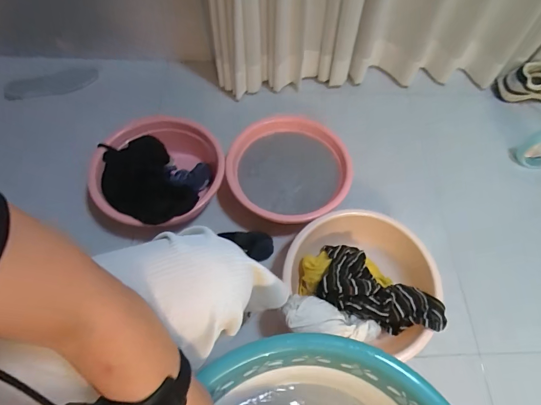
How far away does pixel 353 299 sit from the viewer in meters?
0.701

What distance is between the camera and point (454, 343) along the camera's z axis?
0.756 metres

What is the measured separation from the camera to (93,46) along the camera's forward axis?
114.1 centimetres

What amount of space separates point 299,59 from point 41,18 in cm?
83.4

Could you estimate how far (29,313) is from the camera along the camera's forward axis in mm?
234

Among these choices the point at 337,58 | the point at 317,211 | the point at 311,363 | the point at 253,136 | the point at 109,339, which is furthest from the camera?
the point at 337,58

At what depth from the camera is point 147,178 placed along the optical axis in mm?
865

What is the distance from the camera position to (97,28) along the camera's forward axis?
44.10 inches

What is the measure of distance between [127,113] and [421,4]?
101.5 cm

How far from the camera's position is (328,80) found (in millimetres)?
1096

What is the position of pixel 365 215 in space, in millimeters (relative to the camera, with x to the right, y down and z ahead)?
(221, 31, 768)

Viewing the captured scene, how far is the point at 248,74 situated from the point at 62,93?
1.966 ft

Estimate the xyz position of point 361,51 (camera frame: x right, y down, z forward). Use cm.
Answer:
(28.5, -46.6, 103.2)

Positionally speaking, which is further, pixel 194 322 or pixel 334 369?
pixel 334 369

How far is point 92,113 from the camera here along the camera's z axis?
1.158m

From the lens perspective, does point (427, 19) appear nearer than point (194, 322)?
No

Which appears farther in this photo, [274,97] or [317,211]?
[274,97]

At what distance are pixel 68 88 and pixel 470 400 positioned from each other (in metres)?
1.383

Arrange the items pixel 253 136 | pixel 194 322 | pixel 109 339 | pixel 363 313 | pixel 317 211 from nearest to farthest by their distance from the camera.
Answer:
pixel 109 339, pixel 194 322, pixel 363 313, pixel 317 211, pixel 253 136

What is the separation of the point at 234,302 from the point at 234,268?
0.116ft

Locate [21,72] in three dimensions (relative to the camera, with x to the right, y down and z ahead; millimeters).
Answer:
(-764, -401, 1114)

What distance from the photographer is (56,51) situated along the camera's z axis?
46.55 inches

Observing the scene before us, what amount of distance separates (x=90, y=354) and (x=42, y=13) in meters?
1.228
